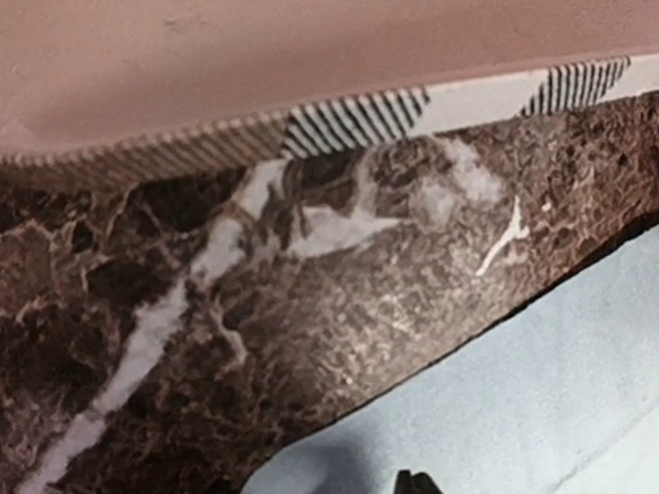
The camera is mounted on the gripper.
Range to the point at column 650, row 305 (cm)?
about 12.5 cm

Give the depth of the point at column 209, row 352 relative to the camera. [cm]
about 9.4 cm

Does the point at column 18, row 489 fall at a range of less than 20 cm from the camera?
yes

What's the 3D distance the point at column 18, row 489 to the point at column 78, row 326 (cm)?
about 3.6 cm

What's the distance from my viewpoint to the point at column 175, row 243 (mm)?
about 90 mm

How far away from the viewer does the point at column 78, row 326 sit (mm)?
about 87 mm

